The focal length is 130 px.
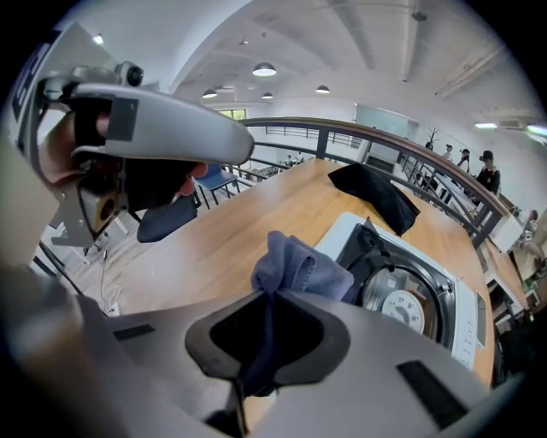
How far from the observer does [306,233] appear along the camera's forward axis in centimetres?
28.7

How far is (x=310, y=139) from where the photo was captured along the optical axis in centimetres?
498.1

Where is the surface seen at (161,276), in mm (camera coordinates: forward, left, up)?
(202, 229, -108)

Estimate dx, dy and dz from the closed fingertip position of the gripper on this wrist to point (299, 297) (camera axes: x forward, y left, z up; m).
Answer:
(-0.022, -0.025, 0.000)

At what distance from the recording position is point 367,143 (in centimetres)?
345.8

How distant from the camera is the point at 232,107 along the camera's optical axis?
412.5cm

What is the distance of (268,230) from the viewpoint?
297mm

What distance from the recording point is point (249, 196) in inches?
16.13

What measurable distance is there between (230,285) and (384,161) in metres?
6.308

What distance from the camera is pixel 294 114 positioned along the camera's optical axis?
4704 millimetres

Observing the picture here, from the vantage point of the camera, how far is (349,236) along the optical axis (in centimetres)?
17.2

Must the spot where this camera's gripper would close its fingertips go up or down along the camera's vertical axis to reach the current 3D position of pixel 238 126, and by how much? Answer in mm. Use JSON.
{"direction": "up", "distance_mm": 104}

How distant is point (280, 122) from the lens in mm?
838

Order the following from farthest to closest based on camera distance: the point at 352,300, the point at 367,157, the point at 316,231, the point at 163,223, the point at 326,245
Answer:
the point at 367,157
the point at 163,223
the point at 316,231
the point at 326,245
the point at 352,300

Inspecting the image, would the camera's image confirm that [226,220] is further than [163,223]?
No

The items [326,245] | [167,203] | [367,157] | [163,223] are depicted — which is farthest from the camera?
[367,157]

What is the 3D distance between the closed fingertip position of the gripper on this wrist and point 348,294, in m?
0.090

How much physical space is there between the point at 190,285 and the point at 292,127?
107.8 cm

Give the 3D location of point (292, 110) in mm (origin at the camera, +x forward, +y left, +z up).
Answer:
(4633, -846, 5026)

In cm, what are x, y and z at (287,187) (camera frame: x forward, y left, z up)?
(44.7, -4.9, 12.8)

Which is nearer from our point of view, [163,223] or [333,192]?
[333,192]

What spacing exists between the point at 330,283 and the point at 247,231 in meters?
0.220

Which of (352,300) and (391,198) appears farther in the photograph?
(391,198)

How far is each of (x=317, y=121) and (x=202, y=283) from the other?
1004mm

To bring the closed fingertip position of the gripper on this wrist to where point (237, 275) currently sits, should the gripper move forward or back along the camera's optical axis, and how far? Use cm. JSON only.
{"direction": "forward", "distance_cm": 11.1}

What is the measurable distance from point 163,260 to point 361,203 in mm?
578

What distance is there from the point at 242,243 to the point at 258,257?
0.167 ft
